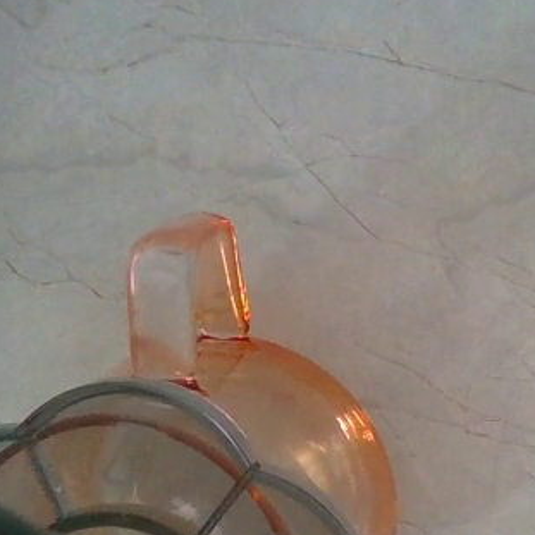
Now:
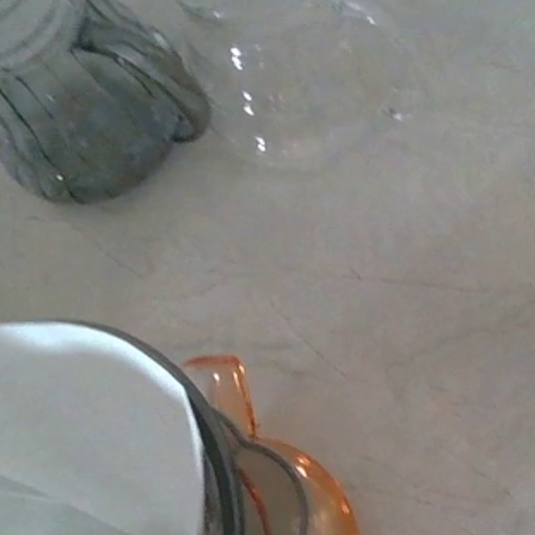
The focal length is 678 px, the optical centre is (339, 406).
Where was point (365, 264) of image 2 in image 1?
[412, 37]
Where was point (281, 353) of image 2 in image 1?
[267, 184]
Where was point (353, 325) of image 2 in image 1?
[386, 147]
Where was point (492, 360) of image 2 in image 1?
out of view
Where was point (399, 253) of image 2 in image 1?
[471, 24]
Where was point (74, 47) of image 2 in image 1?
out of view
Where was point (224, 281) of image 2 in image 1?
[171, 46]
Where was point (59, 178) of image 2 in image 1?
out of view
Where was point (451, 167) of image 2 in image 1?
out of view
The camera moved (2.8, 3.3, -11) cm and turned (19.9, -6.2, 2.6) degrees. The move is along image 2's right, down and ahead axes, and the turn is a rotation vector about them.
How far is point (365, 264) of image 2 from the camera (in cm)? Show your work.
Match in image 1: (412, 37)
Lens distortion: small
Corrected for the turn = (412, 37) rotated by (-19.9, 6.2, -2.6) degrees = (465, 296)
Parallax in x = 465 - 365 = 100 px
Pixels from centre = 465 - 339 = 126 px
Depth = (focal length * move right - pixels from centre * move ahead) / parallax = (678 * 2.8 - 126 * (-11)) / 100 = (1898.4 - (-1386)) / 100 = 3284.4 / 100 = 32.8 cm
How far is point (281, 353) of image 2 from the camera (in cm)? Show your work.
Match in image 1: (267, 184)
Lens distortion: small
Corrected for the turn = (267, 184) rotated by (-19.9, 6.2, -2.6) degrees = (339, 429)
Parallax in y = 429 - 353 = 76 px
Pixels from centre = 429 - 406 = 23 px
Depth = (focal length * move down - pixels from centre * move ahead) / parallax = (678 * 3.3 - 23 * (-11)) / 76 = (2237.4 - (-253)) / 76 = 2490.4 / 76 = 32.8 cm
